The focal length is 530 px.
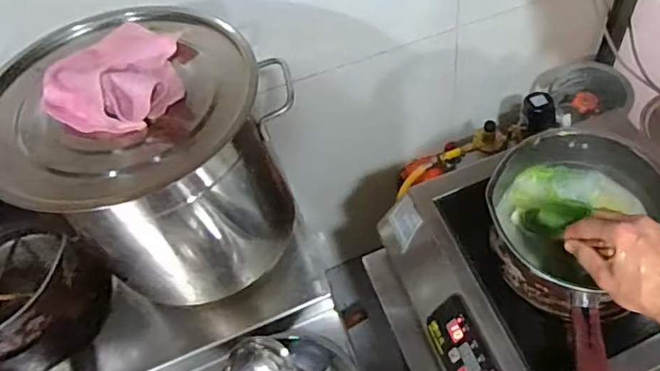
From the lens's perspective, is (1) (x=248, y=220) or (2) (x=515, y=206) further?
(1) (x=248, y=220)

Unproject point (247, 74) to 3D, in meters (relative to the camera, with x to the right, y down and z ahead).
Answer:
(-0.091, -0.129, 0.652)

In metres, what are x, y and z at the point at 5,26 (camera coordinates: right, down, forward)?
(-0.463, -0.233, 0.887)

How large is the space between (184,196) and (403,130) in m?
0.740

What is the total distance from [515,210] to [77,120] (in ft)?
1.779

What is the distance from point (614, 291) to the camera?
0.453 meters

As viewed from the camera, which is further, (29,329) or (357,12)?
(357,12)

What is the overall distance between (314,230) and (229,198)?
2.258 ft

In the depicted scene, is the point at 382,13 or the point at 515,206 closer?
the point at 515,206

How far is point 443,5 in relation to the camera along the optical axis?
1.045m

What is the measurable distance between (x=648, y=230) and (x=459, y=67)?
2.611 ft

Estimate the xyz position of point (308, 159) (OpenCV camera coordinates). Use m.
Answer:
(-0.043, -0.062, 1.285)

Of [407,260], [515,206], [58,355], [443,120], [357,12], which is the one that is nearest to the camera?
[515,206]

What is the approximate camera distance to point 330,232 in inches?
56.57

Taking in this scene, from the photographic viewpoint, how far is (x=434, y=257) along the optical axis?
0.748 metres

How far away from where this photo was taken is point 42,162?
0.650 meters

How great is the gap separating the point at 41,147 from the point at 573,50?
1145 mm

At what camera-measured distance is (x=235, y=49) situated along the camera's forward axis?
2.282ft

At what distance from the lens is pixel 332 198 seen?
138.1cm

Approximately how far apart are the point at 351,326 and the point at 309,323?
614 millimetres

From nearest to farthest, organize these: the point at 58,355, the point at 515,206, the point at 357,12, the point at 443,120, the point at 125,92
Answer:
the point at 125,92
the point at 515,206
the point at 58,355
the point at 357,12
the point at 443,120

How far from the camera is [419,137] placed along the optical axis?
4.357 feet

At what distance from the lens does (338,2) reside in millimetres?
1054
